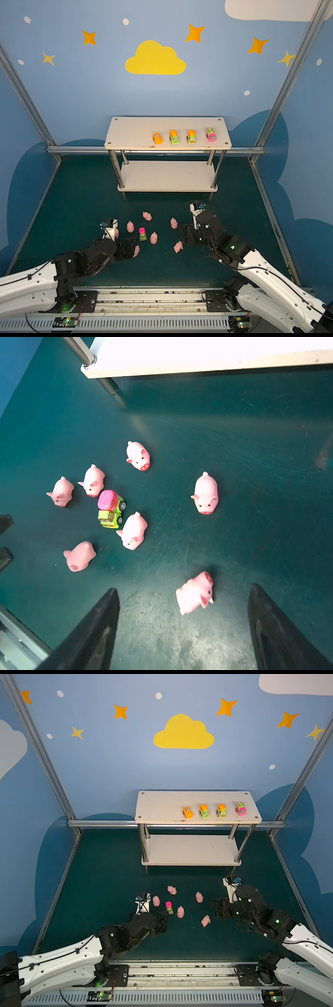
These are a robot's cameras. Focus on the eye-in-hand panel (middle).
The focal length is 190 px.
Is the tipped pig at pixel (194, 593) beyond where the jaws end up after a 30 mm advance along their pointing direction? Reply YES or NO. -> YES
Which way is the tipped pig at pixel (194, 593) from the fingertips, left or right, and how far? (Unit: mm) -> About 20 mm right.
